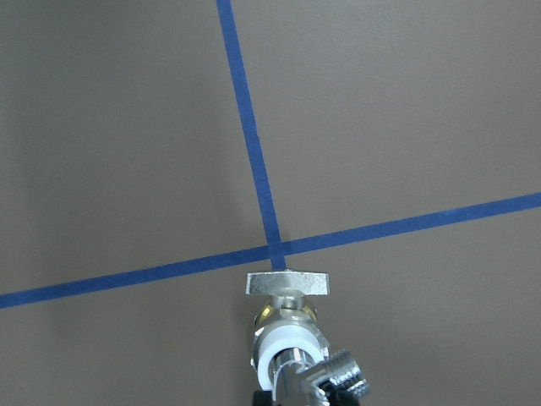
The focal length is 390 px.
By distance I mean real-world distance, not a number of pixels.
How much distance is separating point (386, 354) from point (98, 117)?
0.895 ft

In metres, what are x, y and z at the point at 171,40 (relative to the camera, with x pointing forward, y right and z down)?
(0.285, -0.072, -0.118)

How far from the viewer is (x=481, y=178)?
0.923 ft

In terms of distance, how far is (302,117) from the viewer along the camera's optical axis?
0.930ft

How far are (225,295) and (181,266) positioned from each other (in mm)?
39

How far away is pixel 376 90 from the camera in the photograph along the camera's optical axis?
0.282 m

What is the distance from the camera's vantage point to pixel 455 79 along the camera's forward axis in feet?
0.921

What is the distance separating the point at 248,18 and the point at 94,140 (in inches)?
5.67

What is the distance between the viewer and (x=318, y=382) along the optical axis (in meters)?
0.163

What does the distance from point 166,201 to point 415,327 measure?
0.203m

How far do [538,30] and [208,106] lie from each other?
9.55 inches

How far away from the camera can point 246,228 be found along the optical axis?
0.286 metres

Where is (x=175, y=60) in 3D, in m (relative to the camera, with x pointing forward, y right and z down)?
(0.285, -0.069, -0.103)

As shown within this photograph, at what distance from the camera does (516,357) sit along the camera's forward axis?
28.2cm

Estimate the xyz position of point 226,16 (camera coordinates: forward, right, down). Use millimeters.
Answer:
(284, -31, -135)

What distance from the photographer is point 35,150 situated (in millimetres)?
288

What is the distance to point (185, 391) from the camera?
28.9 cm

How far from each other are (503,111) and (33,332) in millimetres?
380
